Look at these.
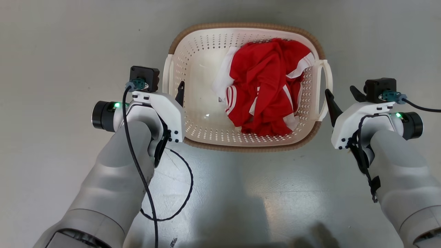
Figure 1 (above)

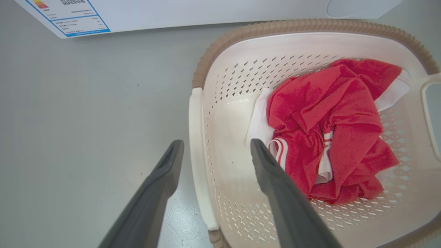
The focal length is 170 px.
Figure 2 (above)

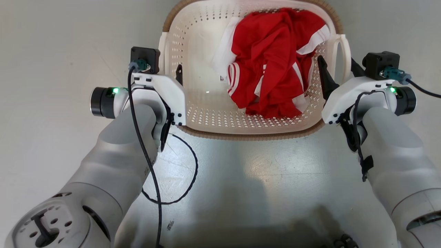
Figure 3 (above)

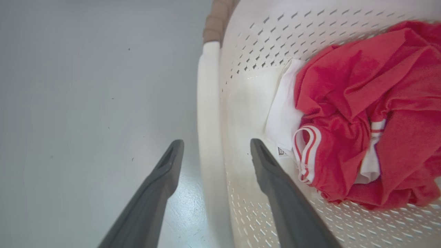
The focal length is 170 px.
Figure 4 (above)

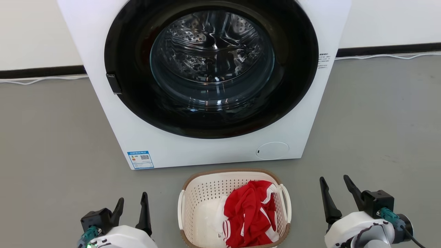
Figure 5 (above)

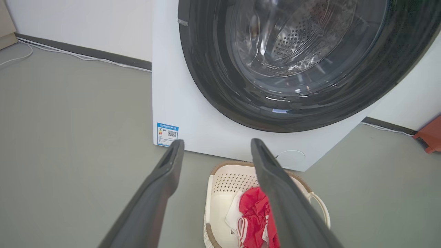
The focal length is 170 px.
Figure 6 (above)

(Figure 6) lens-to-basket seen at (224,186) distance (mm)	542
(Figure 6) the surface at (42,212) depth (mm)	410
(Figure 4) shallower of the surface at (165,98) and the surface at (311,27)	surface at (311,27)
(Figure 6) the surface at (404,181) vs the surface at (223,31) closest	surface at (223,31)
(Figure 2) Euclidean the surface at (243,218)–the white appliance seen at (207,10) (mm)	310
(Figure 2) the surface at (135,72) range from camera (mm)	289
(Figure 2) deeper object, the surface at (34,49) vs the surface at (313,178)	surface at (34,49)
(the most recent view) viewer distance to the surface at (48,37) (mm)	911
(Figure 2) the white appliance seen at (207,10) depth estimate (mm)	260
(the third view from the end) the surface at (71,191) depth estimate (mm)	223
